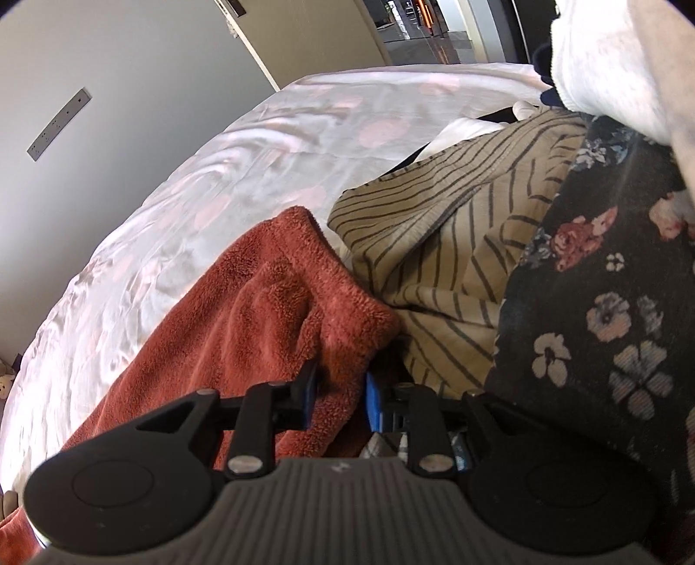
| the bed at 261,144 camera distance | 54.0 centimeters |
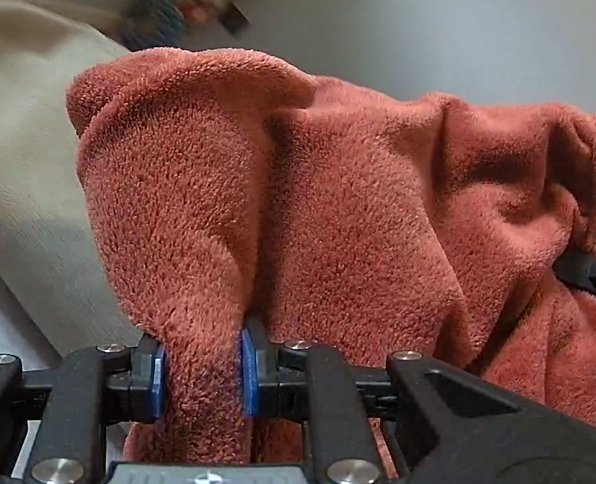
| the spot at pixel 409,27 camera distance | 166.7 centimeters |
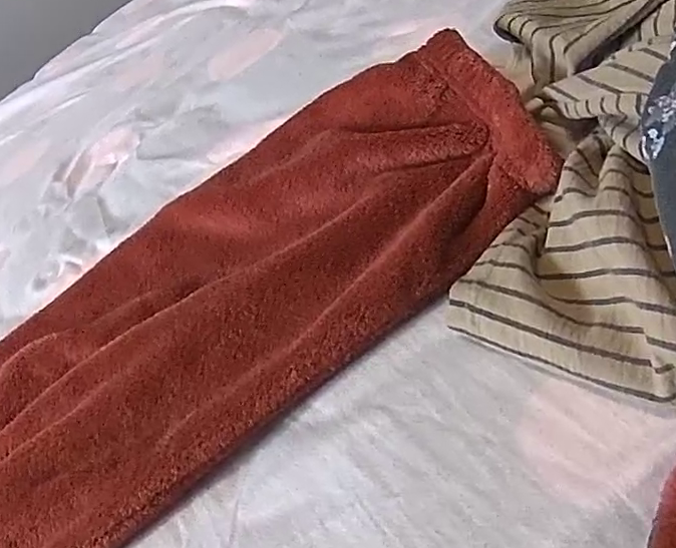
| the spot at pixel 553,202 camera distance | 30.3 centimeters |
